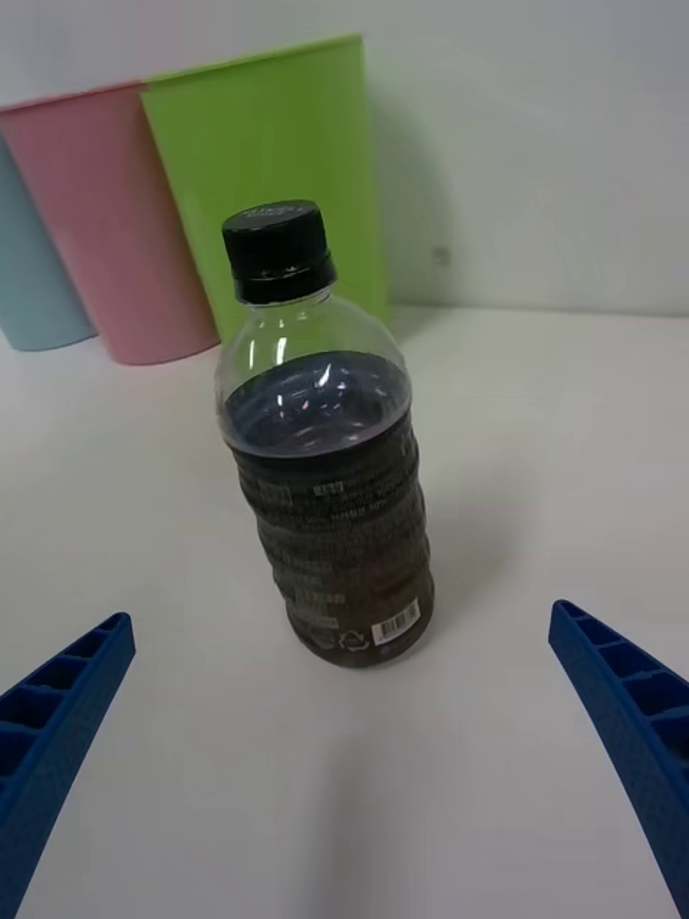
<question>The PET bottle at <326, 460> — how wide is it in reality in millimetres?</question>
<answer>63</answer>
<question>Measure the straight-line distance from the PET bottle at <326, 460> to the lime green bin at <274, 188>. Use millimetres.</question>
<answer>264</answer>
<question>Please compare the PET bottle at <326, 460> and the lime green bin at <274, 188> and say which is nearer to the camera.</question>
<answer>PET bottle</answer>
